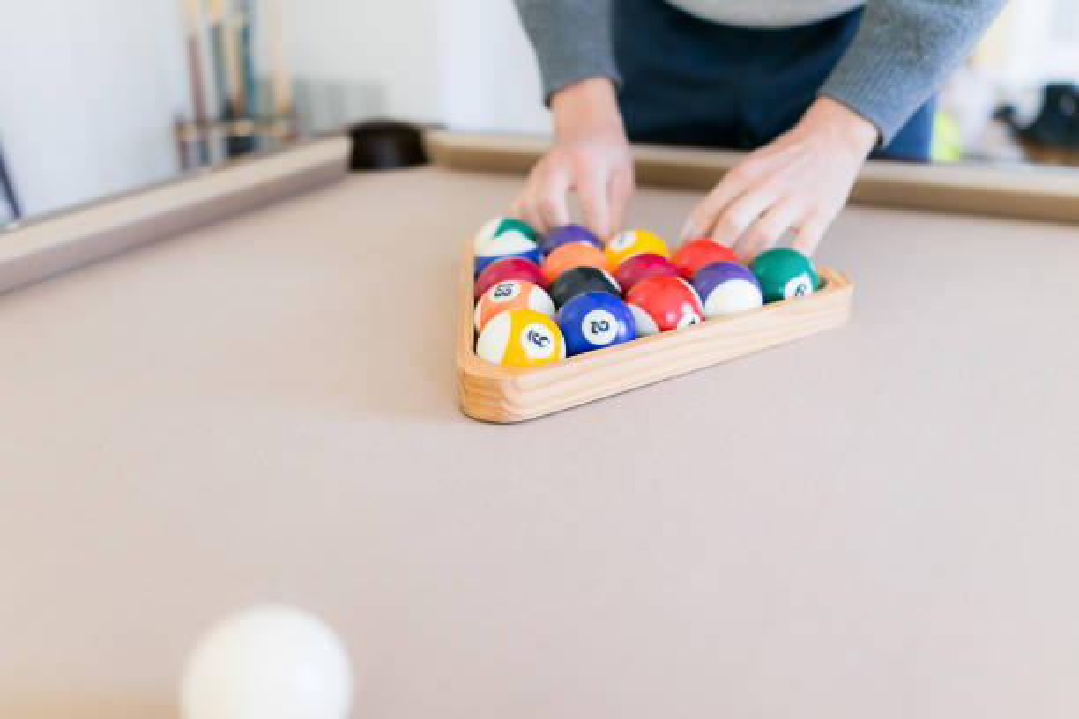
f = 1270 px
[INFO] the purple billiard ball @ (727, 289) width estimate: 54mm
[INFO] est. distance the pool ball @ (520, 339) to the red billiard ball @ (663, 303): 126mm
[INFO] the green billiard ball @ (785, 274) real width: 56mm
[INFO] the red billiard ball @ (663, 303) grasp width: 57mm
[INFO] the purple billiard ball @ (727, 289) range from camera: 973mm
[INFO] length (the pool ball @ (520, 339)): 60mm
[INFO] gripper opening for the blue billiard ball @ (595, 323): 55mm
